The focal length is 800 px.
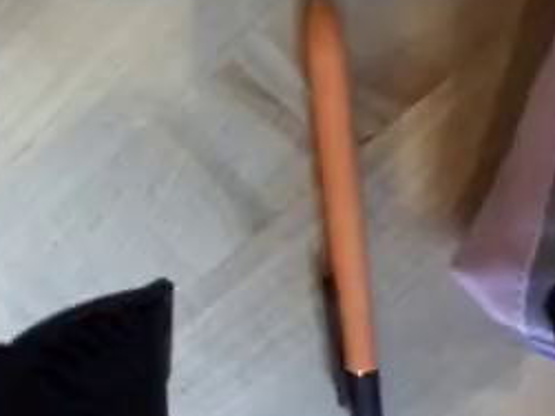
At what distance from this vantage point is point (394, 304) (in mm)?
262

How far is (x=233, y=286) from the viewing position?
25.3cm

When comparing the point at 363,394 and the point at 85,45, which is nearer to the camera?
the point at 85,45

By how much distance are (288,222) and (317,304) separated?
2.9 cm

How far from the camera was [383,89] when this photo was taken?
0.803 ft

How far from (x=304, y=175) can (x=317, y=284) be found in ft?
0.115

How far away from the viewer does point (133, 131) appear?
0.236 meters

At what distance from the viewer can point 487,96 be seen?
25.0 centimetres

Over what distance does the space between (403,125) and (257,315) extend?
7.3 cm

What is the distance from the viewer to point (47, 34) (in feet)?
0.742

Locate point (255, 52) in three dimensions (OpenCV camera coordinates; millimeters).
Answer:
(-7, -44, 236)

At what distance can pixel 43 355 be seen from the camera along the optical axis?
0.460 ft

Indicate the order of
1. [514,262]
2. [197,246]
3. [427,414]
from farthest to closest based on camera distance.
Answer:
[427,414], [197,246], [514,262]

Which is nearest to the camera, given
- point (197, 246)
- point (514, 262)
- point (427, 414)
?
point (514, 262)

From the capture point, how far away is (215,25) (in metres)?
0.233

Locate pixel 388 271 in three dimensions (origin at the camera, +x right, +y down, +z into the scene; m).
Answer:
(0.034, 0.020, 0.259)

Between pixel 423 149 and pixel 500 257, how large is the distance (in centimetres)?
4.1

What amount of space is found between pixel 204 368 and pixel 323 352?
0.039m

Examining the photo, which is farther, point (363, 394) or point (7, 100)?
point (363, 394)

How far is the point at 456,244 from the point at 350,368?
0.051 metres

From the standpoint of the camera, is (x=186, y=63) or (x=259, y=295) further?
(x=259, y=295)

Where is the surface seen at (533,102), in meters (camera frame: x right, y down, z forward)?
(0.070, -0.028, 0.236)

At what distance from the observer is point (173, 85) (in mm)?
235
